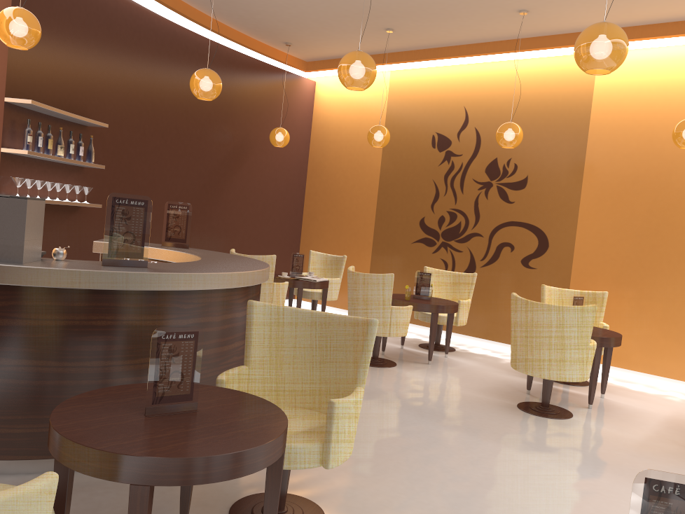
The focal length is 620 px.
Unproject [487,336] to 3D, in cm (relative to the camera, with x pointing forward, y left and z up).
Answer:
(842, -198, -108)

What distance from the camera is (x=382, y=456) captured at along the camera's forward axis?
4008 millimetres

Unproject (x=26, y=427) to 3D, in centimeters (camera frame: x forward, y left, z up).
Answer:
(322, 163, -88)

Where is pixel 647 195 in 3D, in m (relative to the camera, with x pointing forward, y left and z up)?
(7.20, -3.55, 0.71)

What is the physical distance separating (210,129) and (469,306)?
432 centimetres

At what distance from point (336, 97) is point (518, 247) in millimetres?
4007

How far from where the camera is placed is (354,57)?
4.59m

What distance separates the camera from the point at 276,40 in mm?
9002

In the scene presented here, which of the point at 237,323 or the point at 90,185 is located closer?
the point at 237,323

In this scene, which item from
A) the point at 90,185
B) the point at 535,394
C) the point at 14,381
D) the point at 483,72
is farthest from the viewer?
the point at 483,72

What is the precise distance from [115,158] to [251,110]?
8.79ft

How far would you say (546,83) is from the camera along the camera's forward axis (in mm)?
7988

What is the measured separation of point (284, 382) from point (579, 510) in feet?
5.98

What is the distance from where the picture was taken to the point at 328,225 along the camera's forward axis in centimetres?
1023

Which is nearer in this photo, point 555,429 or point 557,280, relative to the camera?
point 555,429

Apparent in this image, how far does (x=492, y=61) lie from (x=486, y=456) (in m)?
5.95

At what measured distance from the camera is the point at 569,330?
5.09 m

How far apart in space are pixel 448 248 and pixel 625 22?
356 centimetres

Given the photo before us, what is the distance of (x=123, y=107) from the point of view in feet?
24.0

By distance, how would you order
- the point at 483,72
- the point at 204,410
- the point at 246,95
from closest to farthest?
the point at 204,410
the point at 483,72
the point at 246,95

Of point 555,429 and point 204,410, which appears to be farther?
point 555,429

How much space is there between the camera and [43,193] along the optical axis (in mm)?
6233

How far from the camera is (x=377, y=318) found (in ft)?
21.0
